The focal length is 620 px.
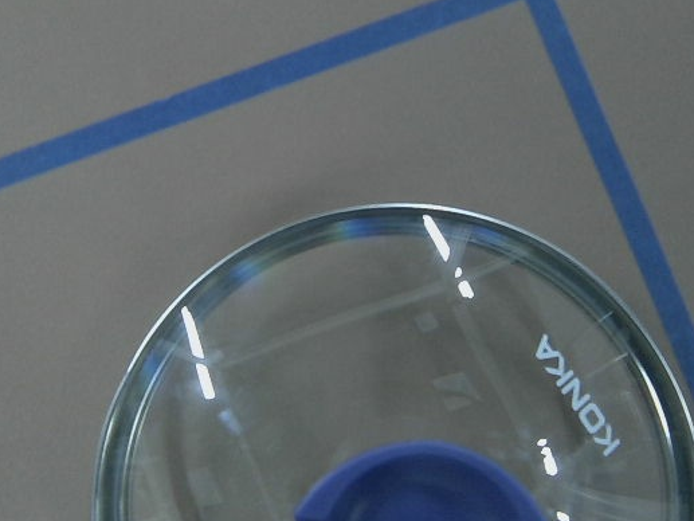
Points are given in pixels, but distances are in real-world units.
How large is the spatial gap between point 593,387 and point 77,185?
0.182m

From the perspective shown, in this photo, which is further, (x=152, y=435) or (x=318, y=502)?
(x=152, y=435)

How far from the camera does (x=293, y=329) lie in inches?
7.96

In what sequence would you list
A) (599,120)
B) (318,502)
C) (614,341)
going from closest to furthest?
(318,502) < (614,341) < (599,120)

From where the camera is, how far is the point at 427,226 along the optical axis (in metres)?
0.198

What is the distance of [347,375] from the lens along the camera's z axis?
0.202m

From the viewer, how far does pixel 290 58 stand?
0.214 meters

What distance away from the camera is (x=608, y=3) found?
0.217 m

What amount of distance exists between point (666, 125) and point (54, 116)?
8.29 inches

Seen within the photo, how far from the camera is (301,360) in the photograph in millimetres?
202

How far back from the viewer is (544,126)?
21.4cm

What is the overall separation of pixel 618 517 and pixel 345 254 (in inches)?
4.65

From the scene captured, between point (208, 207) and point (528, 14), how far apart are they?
0.129 m

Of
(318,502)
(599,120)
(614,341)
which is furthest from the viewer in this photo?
(599,120)

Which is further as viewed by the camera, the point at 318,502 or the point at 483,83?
the point at 483,83

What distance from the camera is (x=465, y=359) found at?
20.1cm

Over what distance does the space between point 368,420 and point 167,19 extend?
0.496 feet

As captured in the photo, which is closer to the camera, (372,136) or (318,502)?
(318,502)

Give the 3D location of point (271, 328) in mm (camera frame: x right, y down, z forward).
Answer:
(-24, 22, 202)

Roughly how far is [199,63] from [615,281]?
16.1 centimetres

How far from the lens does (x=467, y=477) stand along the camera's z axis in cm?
15.0

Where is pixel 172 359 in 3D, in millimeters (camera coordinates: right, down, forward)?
(-55, 31, 197)

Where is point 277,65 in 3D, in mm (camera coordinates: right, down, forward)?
(-24, -67, 214)
